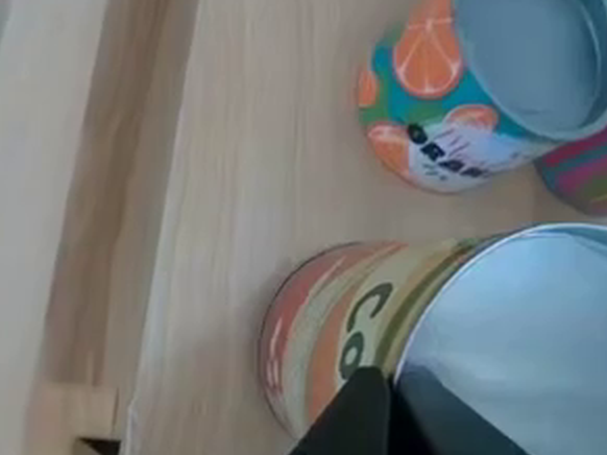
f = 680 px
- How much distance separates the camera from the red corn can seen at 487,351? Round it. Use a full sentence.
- The camera is separated from the red corn can seen at 487,351 by 12 cm.
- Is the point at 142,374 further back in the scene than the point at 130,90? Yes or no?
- no
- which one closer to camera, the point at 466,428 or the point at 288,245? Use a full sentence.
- In the comparison between the point at 466,428 and the point at 288,245, the closer to the camera is the point at 466,428.
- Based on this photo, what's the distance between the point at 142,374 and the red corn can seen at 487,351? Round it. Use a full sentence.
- The distance of the point at 142,374 from the red corn can seen at 487,351 is about 10 cm.
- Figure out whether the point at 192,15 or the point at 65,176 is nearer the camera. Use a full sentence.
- From the camera's viewpoint, the closer of the point at 65,176 and the point at 192,15 is the point at 192,15.
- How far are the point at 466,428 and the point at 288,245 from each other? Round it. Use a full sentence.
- The straight-line distance between the point at 466,428 and the point at 288,245 is 13 cm.
